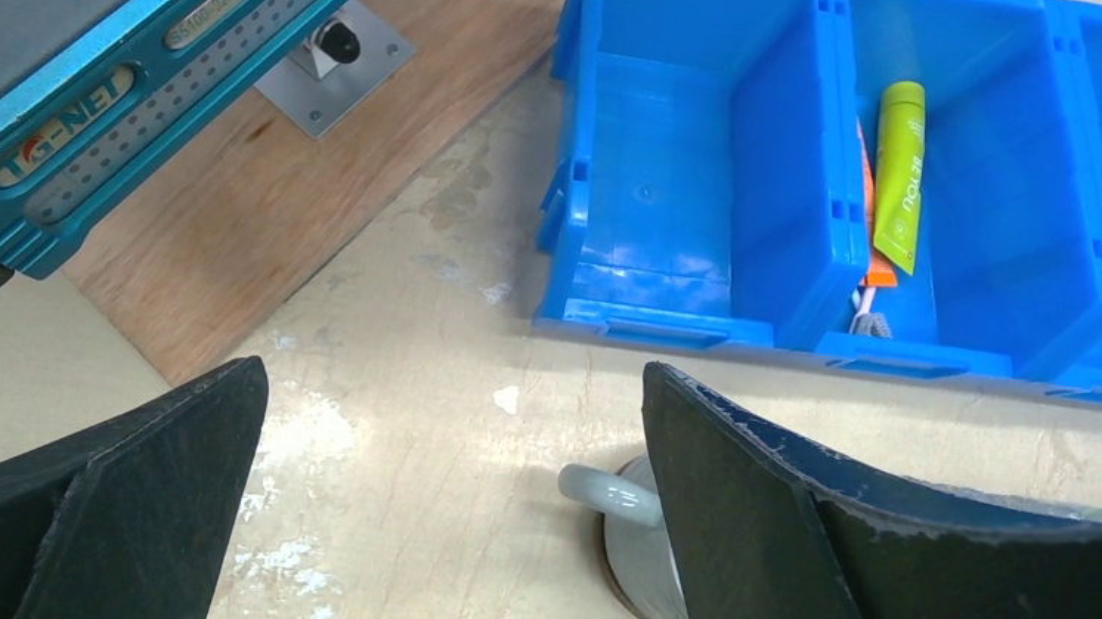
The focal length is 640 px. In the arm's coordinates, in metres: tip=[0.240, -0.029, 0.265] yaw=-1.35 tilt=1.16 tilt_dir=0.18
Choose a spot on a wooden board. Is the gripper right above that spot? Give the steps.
Wooden board: pixel (220, 235)
Where the gripper would land: (433, 439)
Error right in the image ≈ -0.138 m
Error up in the image ≈ 0.123 m
Image right, in the arm's axes = (cos(yaw), sin(yaw)) = (cos(-1.35), sin(-1.35)) = (0.219, -0.976)
Image up, in the arm's axes = (-sin(yaw), cos(yaw)) = (0.976, 0.219)
Move = error right × image right + error up × image up = -0.138 × (0.219, -0.976) + 0.123 × (0.976, 0.219) = (0.090, 0.162) m
Target = tip + move = (0.240, -0.029) + (0.090, 0.162) = (0.330, 0.133) m
Length of the move = √(0.090² + 0.162²) = 0.185 m
Lined up (within 0.02 m)? 0.185 ≥ 0.02, so no
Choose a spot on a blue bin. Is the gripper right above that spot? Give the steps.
Blue bin: pixel (739, 43)
Where the gripper would land: (433, 439)
Error right in the image ≈ 0.208 m
Error up in the image ≈ 0.271 m
Image right, in the arm's axes = (cos(yaw), sin(yaw)) = (cos(-1.35), sin(-1.35)) = (0.219, -0.976)
Image up, in the arm's axes = (-sin(yaw), cos(yaw)) = (0.976, 0.219)
Move = error right × image right + error up × image up = 0.208 × (0.219, -0.976) + 0.271 × (0.976, 0.219) = (0.310, -0.144) m
Target = tip + move = (0.240, -0.029) + (0.310, -0.144) = (0.550, -0.173) m
Length of the move = √(0.310² + (-0.144)²) = 0.342 m
Lined up (within 0.02 m)? 0.342 ≥ 0.02, so no
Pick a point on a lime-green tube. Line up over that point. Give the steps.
Lime-green tube: pixel (900, 146)
Where the gripper would land: (433, 439)
Error right in the image ≈ 0.325 m
Error up in the image ≈ 0.201 m
Image right, in the arm's axes = (cos(yaw), sin(yaw)) = (cos(-1.35), sin(-1.35)) = (0.219, -0.976)
Image up, in the arm's axes = (-sin(yaw), cos(yaw)) = (0.976, 0.219)
Move = error right × image right + error up × image up = 0.325 × (0.219, -0.976) + 0.201 × (0.976, 0.219) = (0.267, -0.273) m
Target = tip + move = (0.240, -0.029) + (0.267, -0.273) = (0.507, -0.302) m
Length of the move = √(0.267² + (-0.273)²) = 0.382 m
Lined up already (within 0.02 m)? 0.382 ≥ 0.02, so no
